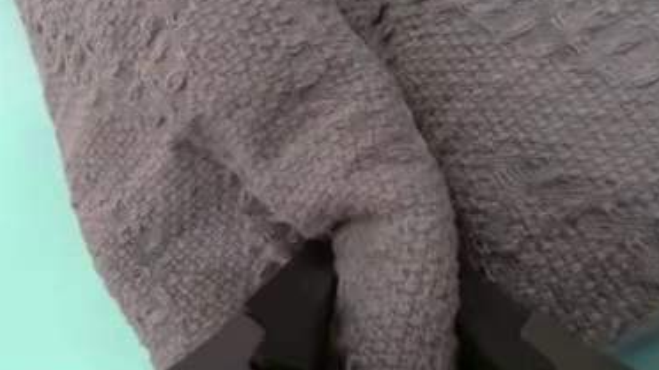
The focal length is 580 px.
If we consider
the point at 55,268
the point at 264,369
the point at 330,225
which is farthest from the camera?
the point at 55,268

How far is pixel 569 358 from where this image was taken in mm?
65

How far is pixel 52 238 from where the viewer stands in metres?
0.152

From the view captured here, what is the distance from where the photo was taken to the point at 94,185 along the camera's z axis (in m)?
0.112

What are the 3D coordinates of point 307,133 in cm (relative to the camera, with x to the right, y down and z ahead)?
(-0.4, -0.9, 9.7)

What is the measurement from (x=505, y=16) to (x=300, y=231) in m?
0.052

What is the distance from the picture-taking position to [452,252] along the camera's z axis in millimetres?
86

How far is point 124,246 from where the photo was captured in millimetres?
108

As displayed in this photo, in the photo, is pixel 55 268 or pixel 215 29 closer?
pixel 215 29

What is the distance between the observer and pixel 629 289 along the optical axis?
8.9 centimetres

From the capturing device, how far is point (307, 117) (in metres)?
0.098

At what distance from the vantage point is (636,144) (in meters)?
0.088

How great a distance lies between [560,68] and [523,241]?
29 millimetres

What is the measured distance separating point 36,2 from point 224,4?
0.050 meters

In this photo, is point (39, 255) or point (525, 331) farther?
point (39, 255)

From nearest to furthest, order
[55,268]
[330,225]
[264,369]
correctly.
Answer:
[264,369] < [330,225] < [55,268]

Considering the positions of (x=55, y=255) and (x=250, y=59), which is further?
(x=55, y=255)

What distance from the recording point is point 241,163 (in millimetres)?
100

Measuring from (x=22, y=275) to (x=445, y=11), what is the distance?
0.132 metres

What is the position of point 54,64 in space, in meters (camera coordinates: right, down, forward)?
(-0.058, -0.026, 0.119)

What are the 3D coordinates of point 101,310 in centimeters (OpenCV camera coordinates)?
(-5.7, 3.1, 14.2)

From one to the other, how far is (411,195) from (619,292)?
36 mm

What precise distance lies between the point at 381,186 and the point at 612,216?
36mm
